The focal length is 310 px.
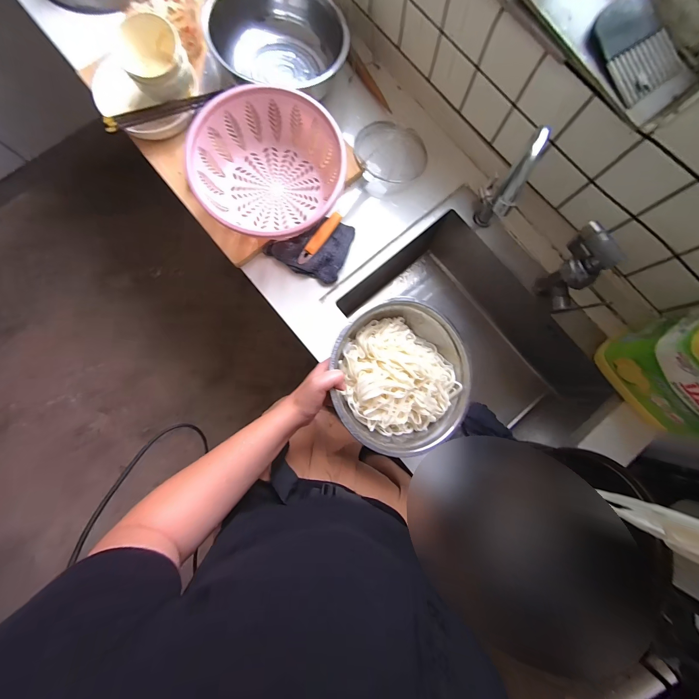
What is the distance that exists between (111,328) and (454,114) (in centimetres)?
166.8

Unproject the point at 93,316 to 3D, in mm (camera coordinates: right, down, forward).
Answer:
(-1235, -160, 1482)

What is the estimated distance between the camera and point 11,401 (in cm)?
143.6

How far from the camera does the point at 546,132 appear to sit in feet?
1.39

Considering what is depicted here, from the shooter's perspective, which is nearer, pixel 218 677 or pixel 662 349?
pixel 218 677

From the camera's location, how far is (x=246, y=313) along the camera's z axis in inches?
60.74

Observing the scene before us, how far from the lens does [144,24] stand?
585mm

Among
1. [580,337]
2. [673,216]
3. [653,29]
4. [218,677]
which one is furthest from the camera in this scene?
[580,337]

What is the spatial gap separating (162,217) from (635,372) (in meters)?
1.80

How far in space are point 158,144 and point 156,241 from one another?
0.96 m

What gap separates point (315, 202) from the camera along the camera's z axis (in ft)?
2.20

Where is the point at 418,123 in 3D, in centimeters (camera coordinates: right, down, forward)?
(17.5, -57.9, 78.5)

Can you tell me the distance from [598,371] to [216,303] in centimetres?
150.6

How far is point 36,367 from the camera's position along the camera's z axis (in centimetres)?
141.9

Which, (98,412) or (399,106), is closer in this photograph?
(399,106)

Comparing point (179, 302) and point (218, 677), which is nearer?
point (218, 677)

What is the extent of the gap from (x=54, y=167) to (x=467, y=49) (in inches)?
69.61

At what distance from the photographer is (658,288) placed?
63.1 cm

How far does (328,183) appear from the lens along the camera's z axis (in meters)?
0.67

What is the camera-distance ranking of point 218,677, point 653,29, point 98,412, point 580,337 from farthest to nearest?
1. point 98,412
2. point 580,337
3. point 653,29
4. point 218,677

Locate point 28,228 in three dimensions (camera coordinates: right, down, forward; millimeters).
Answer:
(-1573, -595, 1505)

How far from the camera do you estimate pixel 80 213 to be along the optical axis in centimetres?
145.4

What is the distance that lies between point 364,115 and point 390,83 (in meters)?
0.11
